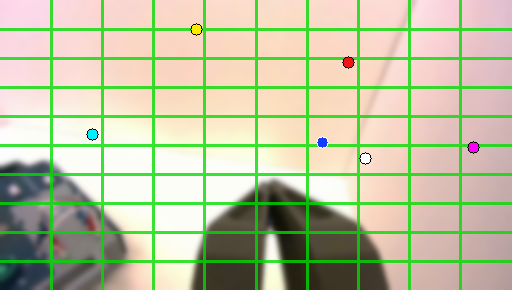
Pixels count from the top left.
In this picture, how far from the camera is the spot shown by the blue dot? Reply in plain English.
Roughly 75 cm from the viewpoint.
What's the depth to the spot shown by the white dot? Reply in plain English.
Its depth is about 67 cm.
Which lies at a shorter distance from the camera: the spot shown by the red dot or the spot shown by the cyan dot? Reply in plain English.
It looks like the spot shown by the red dot is nearer.
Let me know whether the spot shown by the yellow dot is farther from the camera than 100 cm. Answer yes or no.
No.
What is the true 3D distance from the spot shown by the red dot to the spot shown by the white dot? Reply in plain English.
Estimated: 25 cm.
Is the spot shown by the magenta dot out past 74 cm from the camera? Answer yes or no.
No.
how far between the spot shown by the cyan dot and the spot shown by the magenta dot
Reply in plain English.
It's about 95 cm.
